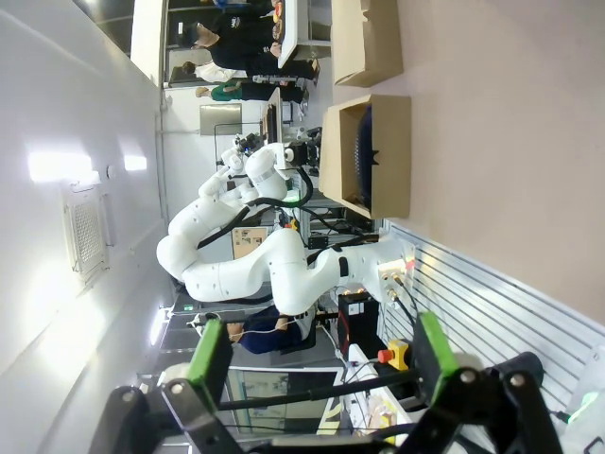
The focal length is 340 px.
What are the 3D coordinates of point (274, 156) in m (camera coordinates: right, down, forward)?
(-0.089, -0.242, 1.045)

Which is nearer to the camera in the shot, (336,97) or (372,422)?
(372,422)

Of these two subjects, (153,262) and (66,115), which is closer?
(66,115)

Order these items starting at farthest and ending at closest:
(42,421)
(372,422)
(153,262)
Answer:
1. (153,262)
2. (42,421)
3. (372,422)

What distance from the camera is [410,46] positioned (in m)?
0.569

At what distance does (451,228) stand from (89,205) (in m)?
3.264

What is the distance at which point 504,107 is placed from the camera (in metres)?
0.373

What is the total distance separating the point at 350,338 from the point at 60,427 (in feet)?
7.111

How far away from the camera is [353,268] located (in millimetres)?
938

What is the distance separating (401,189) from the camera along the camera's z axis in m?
0.673

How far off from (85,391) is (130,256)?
1.914 meters

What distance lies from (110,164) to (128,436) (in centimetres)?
405.0

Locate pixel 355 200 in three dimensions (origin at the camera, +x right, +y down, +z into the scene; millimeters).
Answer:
(129, -83, 821)

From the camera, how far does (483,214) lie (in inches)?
17.49

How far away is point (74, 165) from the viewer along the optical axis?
100.47 inches

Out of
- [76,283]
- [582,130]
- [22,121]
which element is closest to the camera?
[582,130]

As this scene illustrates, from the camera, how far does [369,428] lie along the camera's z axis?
0.968 metres

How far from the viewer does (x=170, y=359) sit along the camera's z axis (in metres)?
4.062

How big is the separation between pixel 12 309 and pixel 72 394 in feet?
2.810

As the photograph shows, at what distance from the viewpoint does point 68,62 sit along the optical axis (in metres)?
2.352

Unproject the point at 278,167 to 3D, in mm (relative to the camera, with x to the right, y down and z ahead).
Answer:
(-76, -203, 1032)

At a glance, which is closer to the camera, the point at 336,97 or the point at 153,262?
the point at 336,97

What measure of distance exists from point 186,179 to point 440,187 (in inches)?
222.15
